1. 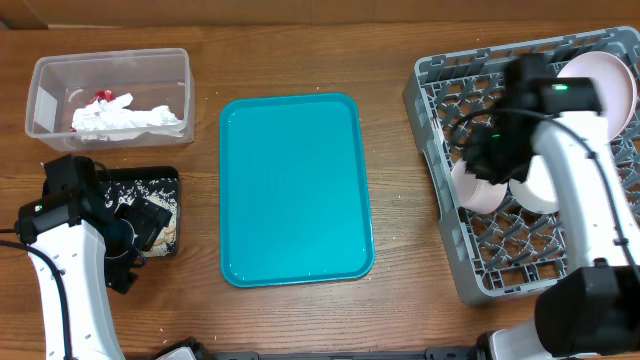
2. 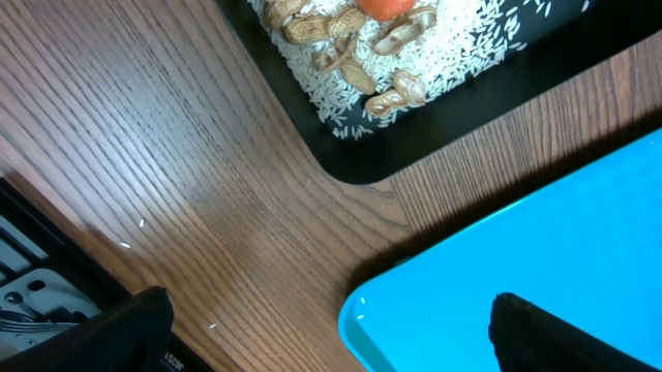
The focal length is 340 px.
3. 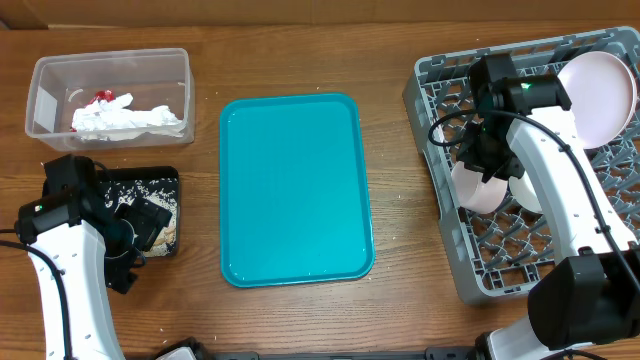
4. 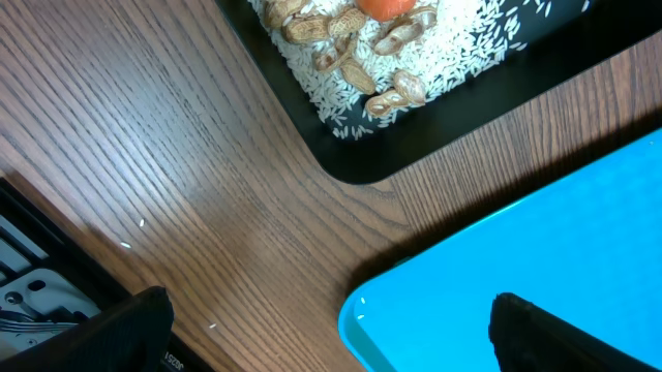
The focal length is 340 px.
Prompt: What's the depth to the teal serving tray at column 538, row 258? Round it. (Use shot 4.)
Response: The camera sees the teal serving tray at column 538, row 258 at a depth of 0.26 m.

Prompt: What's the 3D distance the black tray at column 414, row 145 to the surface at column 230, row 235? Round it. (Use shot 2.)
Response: As the crow flies, the black tray at column 414, row 145 to the surface at column 230, row 235 is 0.13 m.

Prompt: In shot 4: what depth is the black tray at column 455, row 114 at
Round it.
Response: The camera is separated from the black tray at column 455, row 114 by 0.18 m.

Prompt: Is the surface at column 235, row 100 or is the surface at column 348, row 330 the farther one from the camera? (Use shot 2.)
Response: Given the surface at column 235, row 100 and the surface at column 348, row 330, the farther one from the lens is the surface at column 348, row 330.

